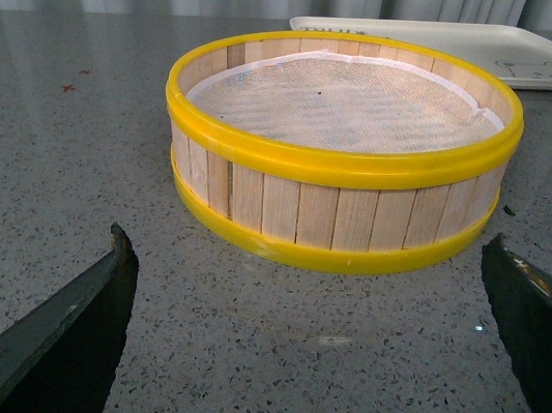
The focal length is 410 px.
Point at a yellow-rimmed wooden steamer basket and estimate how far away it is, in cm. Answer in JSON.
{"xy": [325, 210], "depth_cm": 18.7}
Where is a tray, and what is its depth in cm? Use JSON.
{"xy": [532, 63], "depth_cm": 55.5}
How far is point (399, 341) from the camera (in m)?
0.173
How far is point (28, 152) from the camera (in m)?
0.294
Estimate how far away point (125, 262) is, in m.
0.090
